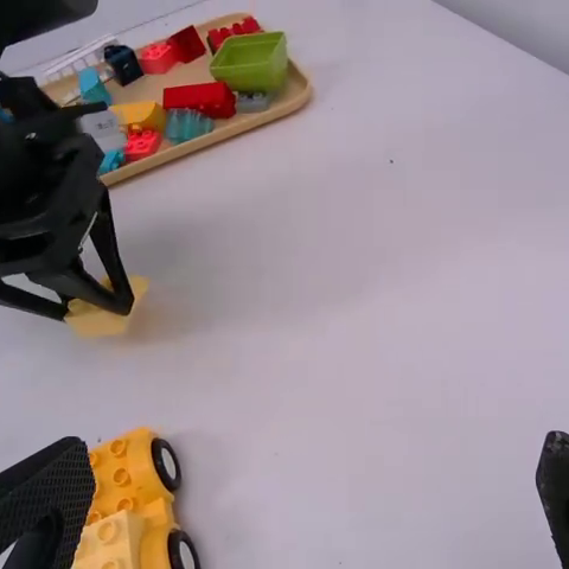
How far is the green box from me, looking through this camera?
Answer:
Approximately 46.5 cm.
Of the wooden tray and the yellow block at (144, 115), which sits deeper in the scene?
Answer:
The farther one is the wooden tray.
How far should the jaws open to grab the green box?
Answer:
I'd estimate 7.3 cm.
